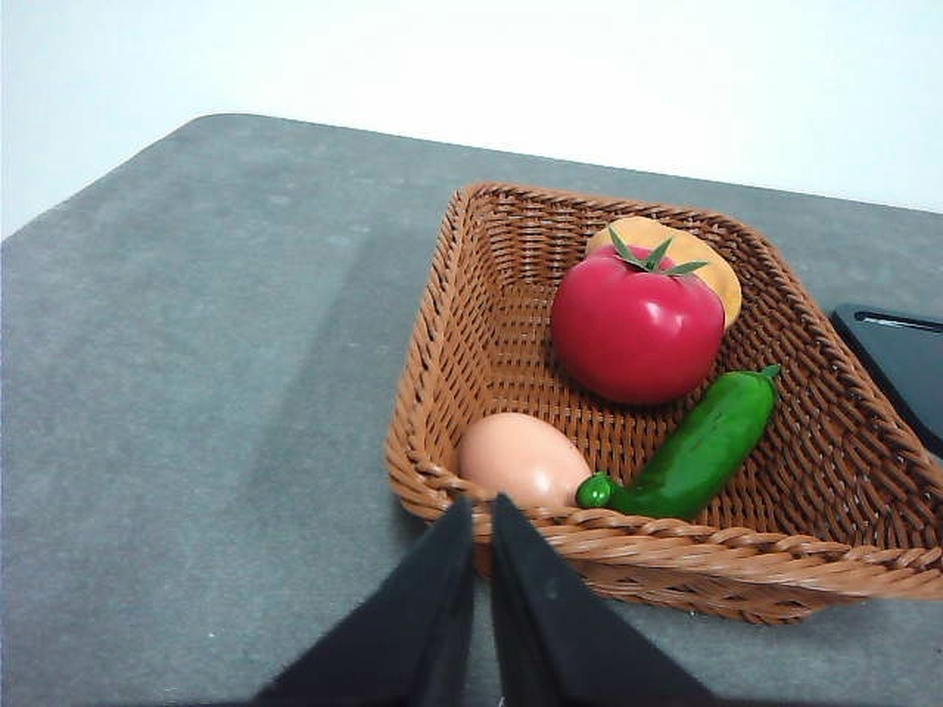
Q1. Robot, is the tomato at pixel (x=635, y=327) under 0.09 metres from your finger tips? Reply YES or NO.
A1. NO

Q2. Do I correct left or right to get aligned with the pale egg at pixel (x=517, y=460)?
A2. The answer is right.

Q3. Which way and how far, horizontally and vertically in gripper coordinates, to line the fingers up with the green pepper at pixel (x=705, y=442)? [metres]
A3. In the end effector's frame, pointing the fingers straight at the green pepper at pixel (x=705, y=442) calls for a shift of 0.091 metres to the right and 0.060 metres down.

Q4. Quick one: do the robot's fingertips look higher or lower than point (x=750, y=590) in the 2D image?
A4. In the 2D image, the robot's fingertips appear higher than point (x=750, y=590).

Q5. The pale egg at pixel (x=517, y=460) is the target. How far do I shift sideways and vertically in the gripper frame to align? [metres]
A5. In the tool frame, pointing the fingers straight at the pale egg at pixel (x=517, y=460) calls for a shift of 0.012 metres to the right and 0.050 metres down.

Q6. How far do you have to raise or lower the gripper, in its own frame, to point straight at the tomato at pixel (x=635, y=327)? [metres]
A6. The gripper's vertical error to the tomato at pixel (x=635, y=327), expressed in its own frame, is 0.023 metres down.

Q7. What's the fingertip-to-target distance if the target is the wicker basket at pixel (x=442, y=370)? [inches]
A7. I'd put it at 5.6 inches.

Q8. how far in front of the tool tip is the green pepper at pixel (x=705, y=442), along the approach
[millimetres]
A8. Approximately 142 millimetres.

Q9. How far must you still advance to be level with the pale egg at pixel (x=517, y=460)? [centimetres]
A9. Around 10.8 centimetres forward.

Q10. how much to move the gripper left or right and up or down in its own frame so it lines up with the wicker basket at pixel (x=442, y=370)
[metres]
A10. The gripper should go 0.017 metres to the left and 0.026 metres down.

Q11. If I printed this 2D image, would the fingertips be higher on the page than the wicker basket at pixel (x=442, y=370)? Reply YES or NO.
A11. NO.

